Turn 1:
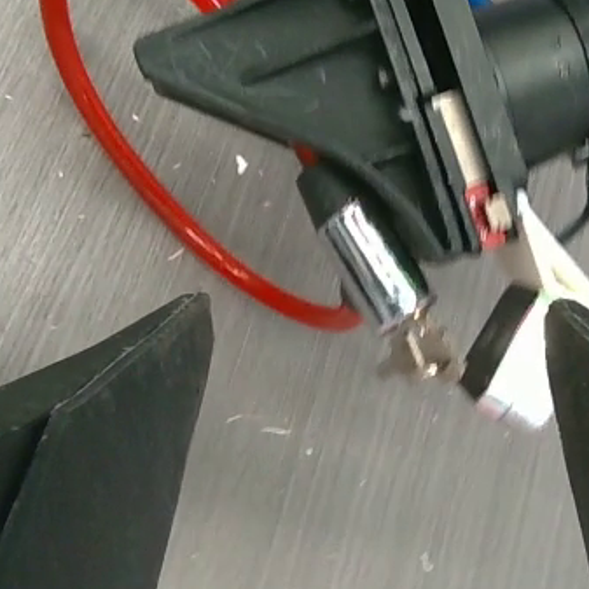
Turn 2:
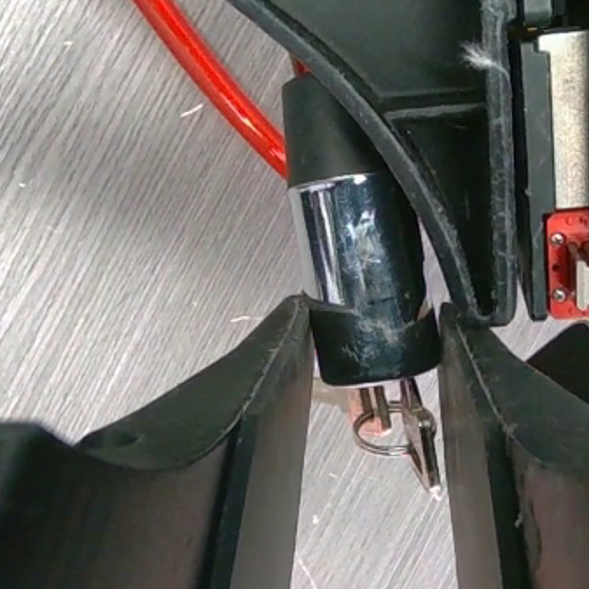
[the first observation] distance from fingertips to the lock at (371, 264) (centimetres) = 6.8
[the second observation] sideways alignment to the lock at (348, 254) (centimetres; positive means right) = -0.5
